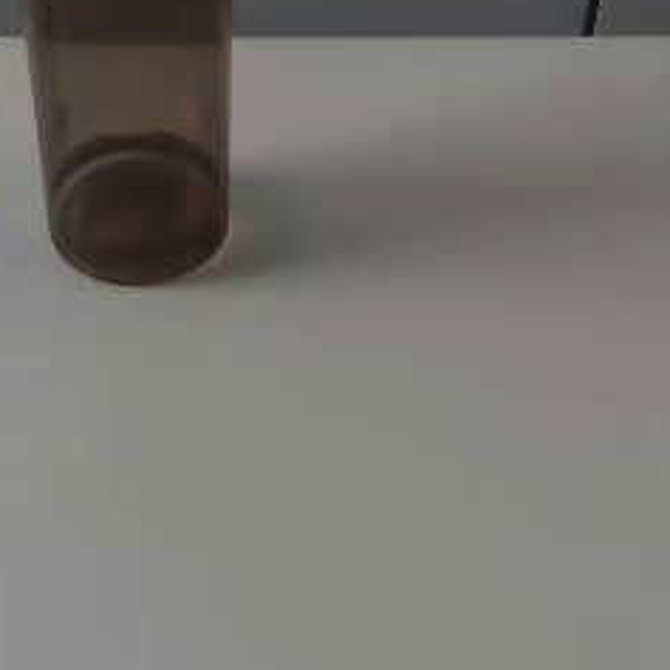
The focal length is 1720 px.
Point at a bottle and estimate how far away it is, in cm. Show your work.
Location: (125, 69)
Edge pixels: (29, 55), (230, 55)
Size in pixels = 230 − 29 = 201 px
Physical size ≈ 5.4 cm
Depth = focal length × physical size ÷ size in pixels = 1720 × 5.4 ÷ 201 = 46.2 cm
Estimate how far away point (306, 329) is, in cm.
47.7
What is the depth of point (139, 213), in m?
0.482
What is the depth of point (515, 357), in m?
0.466
